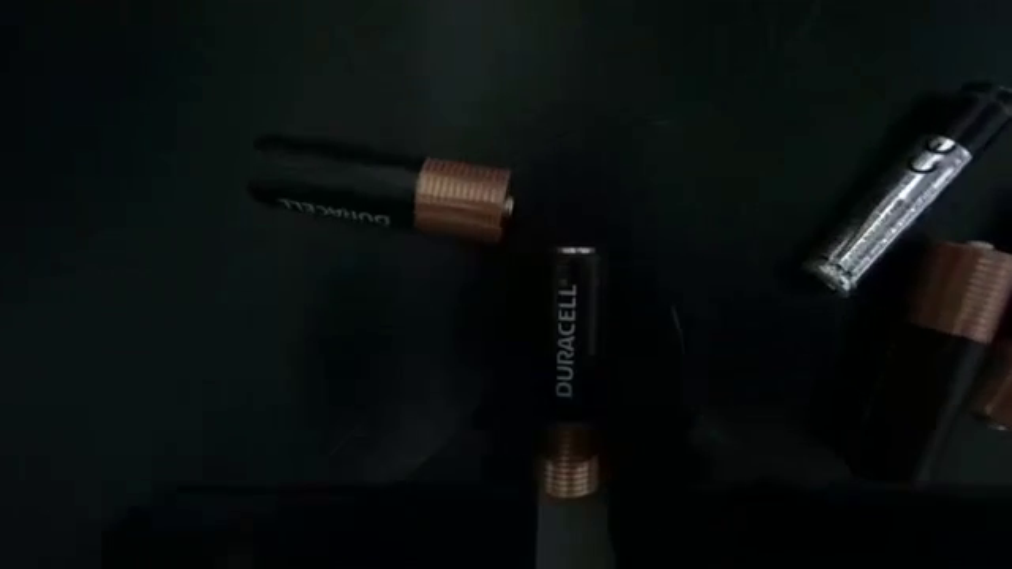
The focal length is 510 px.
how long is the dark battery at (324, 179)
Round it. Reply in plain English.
I'd say 5 cm.
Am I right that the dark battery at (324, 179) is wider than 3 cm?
no
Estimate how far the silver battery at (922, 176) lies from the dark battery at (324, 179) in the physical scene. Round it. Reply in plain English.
Best guess: 11 cm.
